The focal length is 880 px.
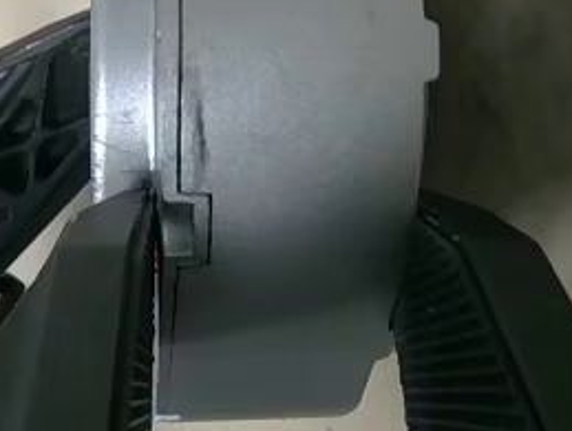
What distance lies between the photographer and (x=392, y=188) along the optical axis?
8.7 cm

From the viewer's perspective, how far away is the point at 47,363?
0.065 meters

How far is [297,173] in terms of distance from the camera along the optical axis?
3.33 inches

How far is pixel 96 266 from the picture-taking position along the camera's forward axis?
0.073m

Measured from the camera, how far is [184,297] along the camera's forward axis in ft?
0.294

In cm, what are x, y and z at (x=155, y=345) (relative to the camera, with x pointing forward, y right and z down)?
(9.4, -1.4, 1.4)

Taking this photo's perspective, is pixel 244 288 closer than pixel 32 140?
Yes

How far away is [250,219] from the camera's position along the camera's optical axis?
0.281 feet

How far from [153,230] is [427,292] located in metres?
0.026

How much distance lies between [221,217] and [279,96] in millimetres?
13

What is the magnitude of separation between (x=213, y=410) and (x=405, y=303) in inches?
1.05

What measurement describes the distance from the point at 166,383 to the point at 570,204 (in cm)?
5.5

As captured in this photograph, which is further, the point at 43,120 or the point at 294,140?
the point at 43,120

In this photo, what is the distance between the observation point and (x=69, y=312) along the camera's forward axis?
0.069m

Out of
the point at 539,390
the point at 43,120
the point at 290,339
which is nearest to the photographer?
the point at 539,390

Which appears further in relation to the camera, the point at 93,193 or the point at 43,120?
the point at 43,120

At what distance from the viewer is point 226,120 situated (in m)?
0.082

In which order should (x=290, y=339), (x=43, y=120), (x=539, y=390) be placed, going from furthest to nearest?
(x=43, y=120), (x=290, y=339), (x=539, y=390)

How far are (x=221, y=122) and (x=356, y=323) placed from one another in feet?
0.090

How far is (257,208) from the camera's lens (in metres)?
0.085

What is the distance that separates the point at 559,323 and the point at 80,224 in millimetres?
42

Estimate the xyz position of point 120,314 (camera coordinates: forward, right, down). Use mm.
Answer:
(69, -13, 8)

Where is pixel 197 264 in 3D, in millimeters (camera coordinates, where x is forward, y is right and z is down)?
(87, -9, 5)
